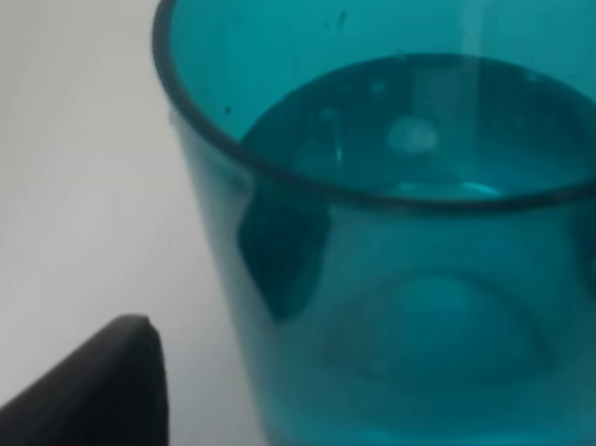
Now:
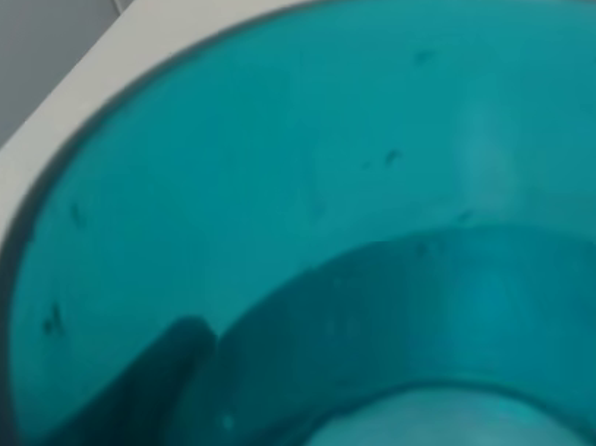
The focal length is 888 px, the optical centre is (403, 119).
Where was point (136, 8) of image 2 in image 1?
out of view
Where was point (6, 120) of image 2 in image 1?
out of view
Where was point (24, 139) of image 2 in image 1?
out of view
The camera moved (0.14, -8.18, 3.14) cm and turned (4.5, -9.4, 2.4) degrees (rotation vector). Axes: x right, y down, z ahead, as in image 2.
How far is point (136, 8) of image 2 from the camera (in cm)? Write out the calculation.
Same point in image 1: out of view, so can't triangulate
Depth by eye ≈ 44.4 cm
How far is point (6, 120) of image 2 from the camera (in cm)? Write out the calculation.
Same point in image 1: out of view, so can't triangulate
Depth by eye ≈ 48.6 cm
